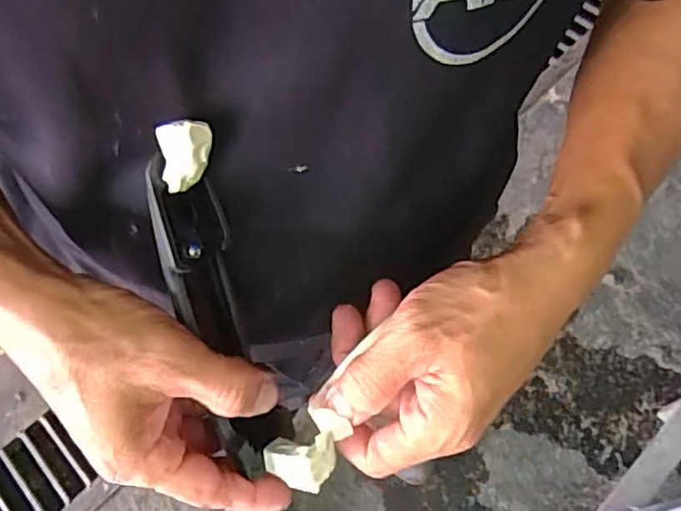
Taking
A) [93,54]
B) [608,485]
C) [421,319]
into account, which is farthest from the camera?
[608,485]

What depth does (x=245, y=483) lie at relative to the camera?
12.56 inches

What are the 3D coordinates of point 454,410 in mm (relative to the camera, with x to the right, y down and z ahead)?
(51, 69, 282)

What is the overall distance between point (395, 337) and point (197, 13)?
15.7cm

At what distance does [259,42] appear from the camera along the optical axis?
23.2 centimetres

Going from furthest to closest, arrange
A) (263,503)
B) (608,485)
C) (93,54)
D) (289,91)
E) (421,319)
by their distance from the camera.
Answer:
(608,485) → (263,503) → (421,319) → (289,91) → (93,54)

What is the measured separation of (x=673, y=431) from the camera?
1178 millimetres

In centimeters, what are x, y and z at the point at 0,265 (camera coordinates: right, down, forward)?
(-15.3, 0.5, 28.0)

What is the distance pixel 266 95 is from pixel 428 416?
0.16 metres

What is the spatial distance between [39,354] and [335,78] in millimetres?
176

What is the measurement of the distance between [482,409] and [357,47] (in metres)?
0.16

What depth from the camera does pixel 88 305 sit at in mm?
277

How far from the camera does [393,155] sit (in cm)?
29.3

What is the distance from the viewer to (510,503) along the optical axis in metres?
1.27

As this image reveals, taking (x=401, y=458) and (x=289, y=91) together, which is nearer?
(x=289, y=91)

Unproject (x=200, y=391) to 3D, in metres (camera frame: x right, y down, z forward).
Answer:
(-0.063, 0.061, 0.282)

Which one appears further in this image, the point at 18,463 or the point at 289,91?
the point at 18,463

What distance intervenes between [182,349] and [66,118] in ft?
0.36

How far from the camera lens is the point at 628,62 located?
13.55 inches

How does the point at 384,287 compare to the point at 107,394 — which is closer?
the point at 107,394

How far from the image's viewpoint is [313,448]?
302 millimetres

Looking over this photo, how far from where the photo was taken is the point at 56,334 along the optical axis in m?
0.27

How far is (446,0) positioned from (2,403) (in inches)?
58.06
